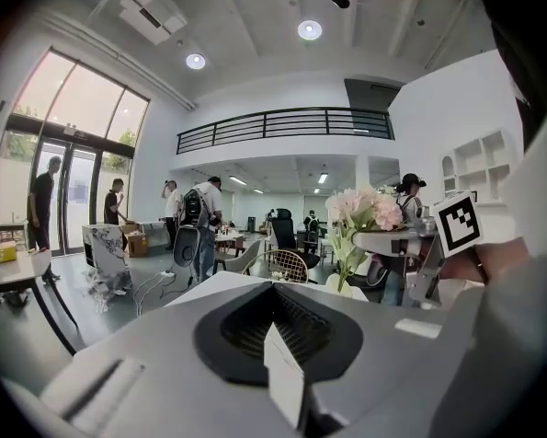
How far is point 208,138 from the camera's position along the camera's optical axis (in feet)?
11.737

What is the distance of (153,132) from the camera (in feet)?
9.660

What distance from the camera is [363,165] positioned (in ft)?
8.304

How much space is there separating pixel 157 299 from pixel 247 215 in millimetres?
5764

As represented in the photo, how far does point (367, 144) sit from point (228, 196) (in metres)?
5.934

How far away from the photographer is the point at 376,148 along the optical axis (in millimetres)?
2420

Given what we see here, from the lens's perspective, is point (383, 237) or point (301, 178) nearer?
point (383, 237)

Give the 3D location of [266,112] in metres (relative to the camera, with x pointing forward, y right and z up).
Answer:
(3.102, -0.179, 2.797)

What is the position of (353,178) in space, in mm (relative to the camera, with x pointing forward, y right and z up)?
(4716, 3021, 1530)

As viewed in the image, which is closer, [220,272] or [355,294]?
[355,294]

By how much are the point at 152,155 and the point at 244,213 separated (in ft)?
15.629

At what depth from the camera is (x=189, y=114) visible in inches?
148.46

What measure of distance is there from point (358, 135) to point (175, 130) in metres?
5.476

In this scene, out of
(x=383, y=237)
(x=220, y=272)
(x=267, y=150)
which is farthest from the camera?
(x=267, y=150)

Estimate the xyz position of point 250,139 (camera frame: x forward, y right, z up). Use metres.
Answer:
(3.180, -0.573, 2.013)

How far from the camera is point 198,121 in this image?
3.677m

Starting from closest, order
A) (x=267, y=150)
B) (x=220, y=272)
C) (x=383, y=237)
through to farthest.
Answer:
(x=383, y=237) < (x=220, y=272) < (x=267, y=150)

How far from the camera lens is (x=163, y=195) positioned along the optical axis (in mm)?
3534

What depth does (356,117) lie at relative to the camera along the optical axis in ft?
8.751

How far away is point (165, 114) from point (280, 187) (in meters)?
5.256

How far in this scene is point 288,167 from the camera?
167.73 inches

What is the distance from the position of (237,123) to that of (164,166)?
8.806ft
